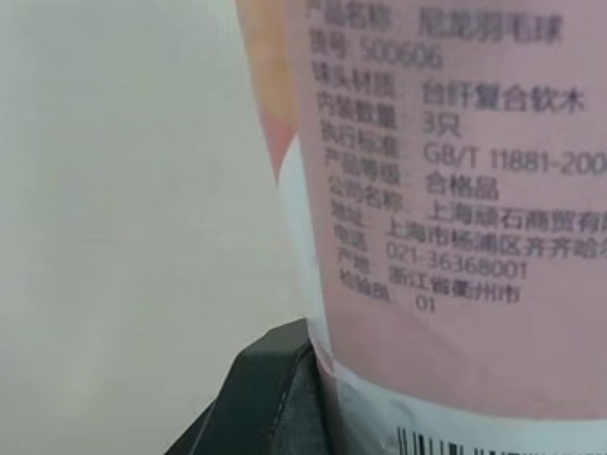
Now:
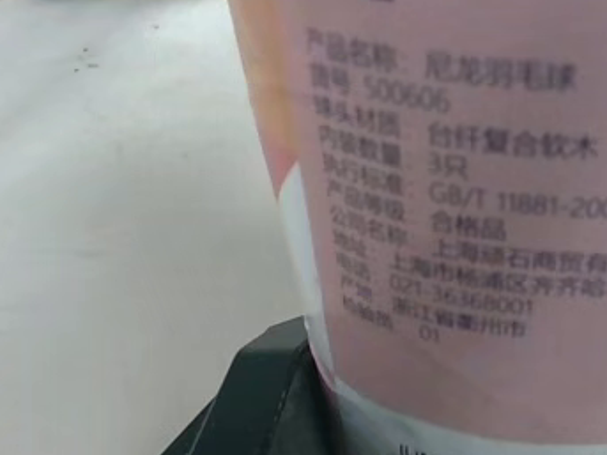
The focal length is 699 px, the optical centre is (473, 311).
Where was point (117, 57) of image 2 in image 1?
out of view
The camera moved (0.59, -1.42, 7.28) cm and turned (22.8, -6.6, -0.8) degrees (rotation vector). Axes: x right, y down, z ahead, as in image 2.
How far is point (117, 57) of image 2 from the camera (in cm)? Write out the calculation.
Match in image 1: out of view, so can't triangulate
Depth ≈ 23.9 cm
